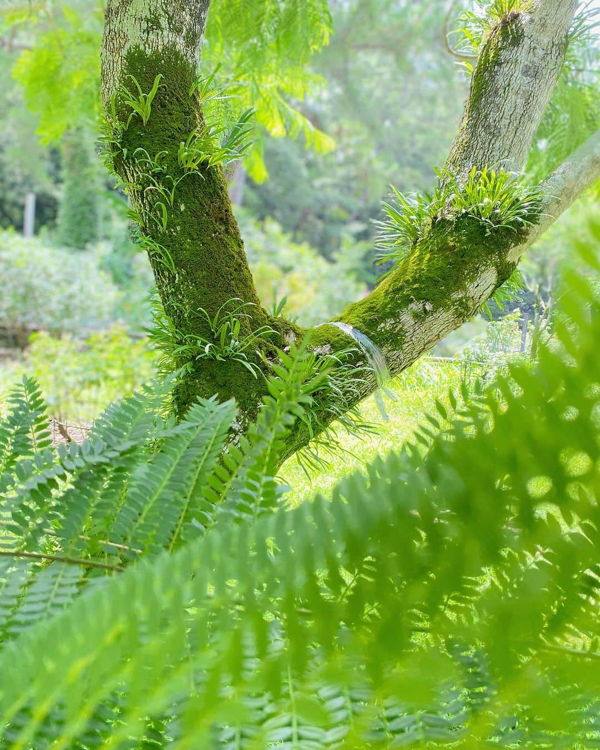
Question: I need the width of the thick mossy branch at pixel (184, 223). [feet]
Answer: 0.6 feet.

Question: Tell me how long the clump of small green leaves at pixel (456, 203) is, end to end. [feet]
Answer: 1.1 feet.

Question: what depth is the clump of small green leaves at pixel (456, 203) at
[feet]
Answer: 5.5 feet.

